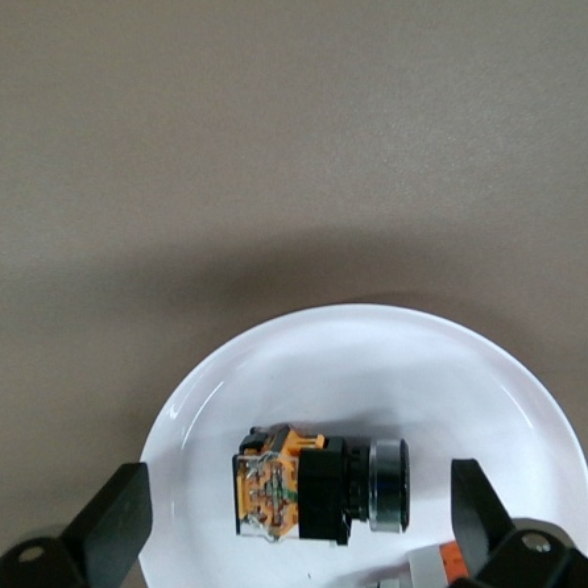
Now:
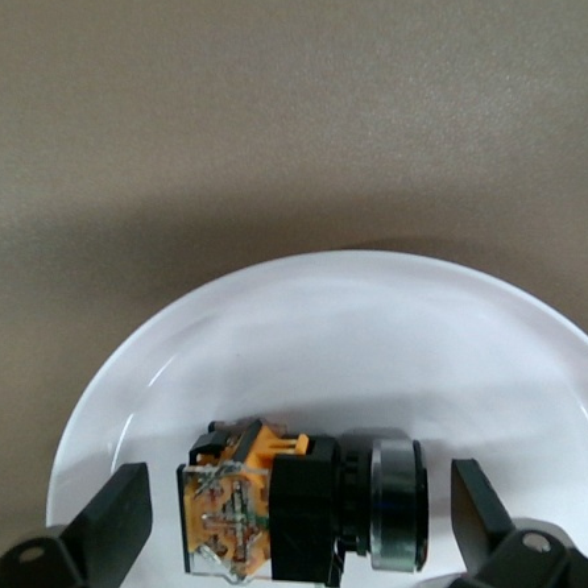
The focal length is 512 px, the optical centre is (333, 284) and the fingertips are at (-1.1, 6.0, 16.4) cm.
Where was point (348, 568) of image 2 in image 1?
[353, 532]
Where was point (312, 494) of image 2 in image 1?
[327, 475]
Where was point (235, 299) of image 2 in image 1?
[270, 338]
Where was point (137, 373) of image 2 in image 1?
[200, 390]
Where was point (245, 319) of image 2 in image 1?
[278, 352]
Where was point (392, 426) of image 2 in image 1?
[385, 428]
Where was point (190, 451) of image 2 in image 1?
[240, 446]
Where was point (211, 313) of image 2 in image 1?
[253, 347]
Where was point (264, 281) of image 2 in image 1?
[292, 325]
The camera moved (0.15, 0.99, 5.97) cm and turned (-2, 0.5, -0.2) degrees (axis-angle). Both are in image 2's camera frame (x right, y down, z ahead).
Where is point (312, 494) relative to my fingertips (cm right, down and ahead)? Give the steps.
In image 1: (327, 475)
Lens distortion: small
Corrected for the turn = (327, 475) rotated by (2, -0.5, 0.2) degrees = (322, 455)
Disparity in y = 455 - 494 = -39 px
Pixels from centre = 455 - 284 = 171 px
Depth = (focal length × move down - pixels from centre × move ahead) / disparity = (512 × 0.99 - 171 × 5.97) / (-39) = (506.88 - 1020.87) / (-39) = -513.99 / (-39) = 13.2 cm
Right of the camera = (x - centre x) × depth / focal length = (312 - 333) × 13.2 / 512 = -0.5 cm
Down from the camera = (y - centre y) × depth / focal length = (494 - 284) × 13.2 / 512 = 5.4 cm
Offset = (right, down, depth) - fingertips = (-0.5, 5.4, 13.2) - (-1.1, 6.0, 16.4) = (0.6, -0.6, -3.2) cm
Between the fingers? maybe
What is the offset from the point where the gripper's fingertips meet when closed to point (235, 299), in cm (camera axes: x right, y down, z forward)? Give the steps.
In image 1: (270, 338)
Lens distortion: small
Corrected for the turn = (270, 338) rotated by (2, -0.5, 0.2) degrees = (266, 320)
Disparity in x = 266 - 235 = 31 px
Pixels from centre = 266 - 333 = -67 px
Depth = (focal length × move right - pixels from centre × move ahead) / disparity = (512 × 0.15 - (-67) × 5.97) / 31 = (76.8 - (-399.99)) / 31 = 476.79 / 31 = 15.4 cm
Right of the camera = (x - centre x) × depth / focal length = (235 - 333) × 15.4 / 512 = -2.9 cm
Down from the camera = (y - centre y) × depth / focal length = (299 - 284) × 15.4 / 512 = 0.5 cm
Offset = (right, down, depth) - fingertips = (-2.9, 0.5, 15.4) - (-1.1, 6.0, 16.4) = (-1.8, -5.5, -1.0) cm
Between the fingers? no
